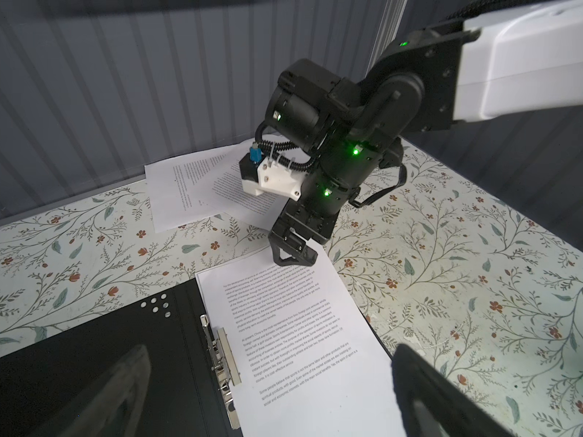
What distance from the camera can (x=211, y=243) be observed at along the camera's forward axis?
44.3 cm

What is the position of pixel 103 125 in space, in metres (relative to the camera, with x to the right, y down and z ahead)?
(-0.378, -0.173, 0.457)

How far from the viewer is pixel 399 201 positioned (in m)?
0.564

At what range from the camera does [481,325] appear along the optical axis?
15.95 inches

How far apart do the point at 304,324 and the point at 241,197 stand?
278 millimetres

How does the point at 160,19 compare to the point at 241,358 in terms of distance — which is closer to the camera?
the point at 241,358

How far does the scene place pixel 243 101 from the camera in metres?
0.609

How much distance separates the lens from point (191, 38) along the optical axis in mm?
461

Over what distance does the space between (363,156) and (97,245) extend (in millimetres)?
462

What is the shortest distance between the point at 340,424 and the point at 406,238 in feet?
1.063

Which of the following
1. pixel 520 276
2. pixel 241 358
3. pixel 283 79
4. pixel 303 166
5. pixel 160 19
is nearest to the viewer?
pixel 283 79

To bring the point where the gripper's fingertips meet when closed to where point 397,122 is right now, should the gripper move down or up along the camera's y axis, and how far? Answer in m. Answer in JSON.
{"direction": "up", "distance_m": 0.124}

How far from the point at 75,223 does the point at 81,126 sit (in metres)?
0.176

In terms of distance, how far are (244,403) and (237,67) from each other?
23.36 inches

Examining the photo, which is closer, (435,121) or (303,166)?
(435,121)

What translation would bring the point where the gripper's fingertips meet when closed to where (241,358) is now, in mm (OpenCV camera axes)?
(-61, 127, 236)

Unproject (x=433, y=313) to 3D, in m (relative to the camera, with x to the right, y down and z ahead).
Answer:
(0.221, 0.140, 0.409)

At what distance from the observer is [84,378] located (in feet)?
0.954

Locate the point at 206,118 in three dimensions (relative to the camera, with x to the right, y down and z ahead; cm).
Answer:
(-20.9, -22.7, 57.9)

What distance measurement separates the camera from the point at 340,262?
0.449 meters

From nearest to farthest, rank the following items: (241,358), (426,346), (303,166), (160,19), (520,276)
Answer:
(303,166) → (241,358) → (426,346) → (160,19) → (520,276)

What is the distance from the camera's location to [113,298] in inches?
14.13

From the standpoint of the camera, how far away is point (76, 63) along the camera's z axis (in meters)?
0.380

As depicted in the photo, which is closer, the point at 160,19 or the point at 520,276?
the point at 160,19

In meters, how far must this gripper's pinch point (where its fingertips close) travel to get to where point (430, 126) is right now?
0.208

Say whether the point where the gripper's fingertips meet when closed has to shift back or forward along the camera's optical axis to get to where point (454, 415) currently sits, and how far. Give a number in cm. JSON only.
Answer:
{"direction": "back", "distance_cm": 2.6}

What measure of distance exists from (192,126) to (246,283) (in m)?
0.388
